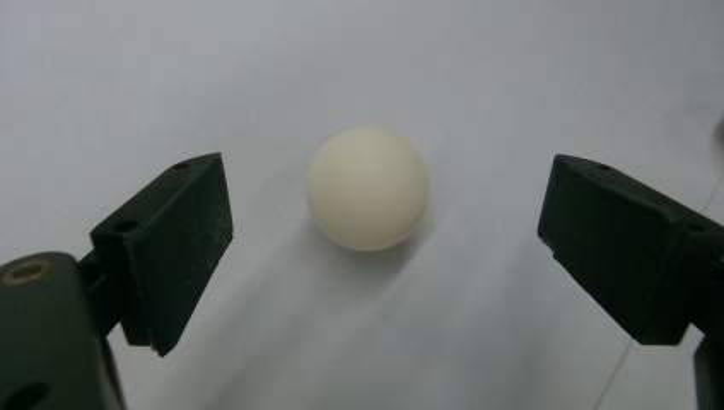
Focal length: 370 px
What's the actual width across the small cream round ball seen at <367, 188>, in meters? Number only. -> 0.038
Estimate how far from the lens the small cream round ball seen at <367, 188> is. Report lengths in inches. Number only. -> 4.2
